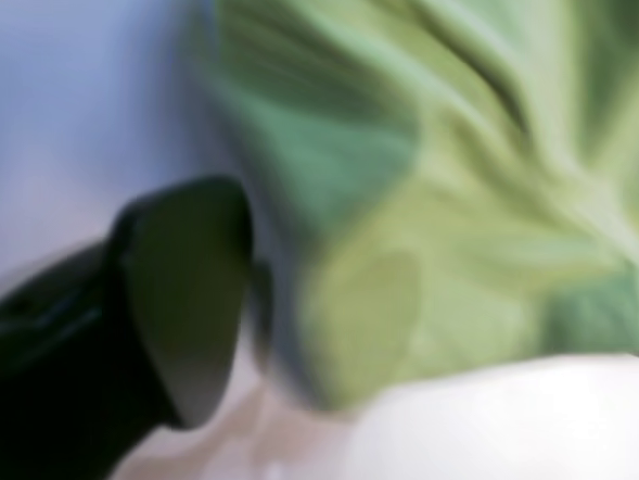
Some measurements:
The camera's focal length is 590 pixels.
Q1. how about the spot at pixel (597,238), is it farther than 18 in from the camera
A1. no

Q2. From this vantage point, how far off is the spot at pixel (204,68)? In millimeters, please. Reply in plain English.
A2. From the lens, the spot at pixel (204,68) is about 164 mm away.

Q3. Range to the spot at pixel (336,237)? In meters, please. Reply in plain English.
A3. The camera is separated from the spot at pixel (336,237) by 0.17 m.

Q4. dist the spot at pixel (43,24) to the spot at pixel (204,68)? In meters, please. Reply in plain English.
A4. The straight-line distance between the spot at pixel (43,24) and the spot at pixel (204,68) is 0.04 m.

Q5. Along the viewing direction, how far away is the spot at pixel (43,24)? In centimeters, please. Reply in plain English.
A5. The camera is separated from the spot at pixel (43,24) by 16 cm.

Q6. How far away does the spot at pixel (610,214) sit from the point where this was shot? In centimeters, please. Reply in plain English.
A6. From the viewpoint of this photo, the spot at pixel (610,214) is 19 cm away.

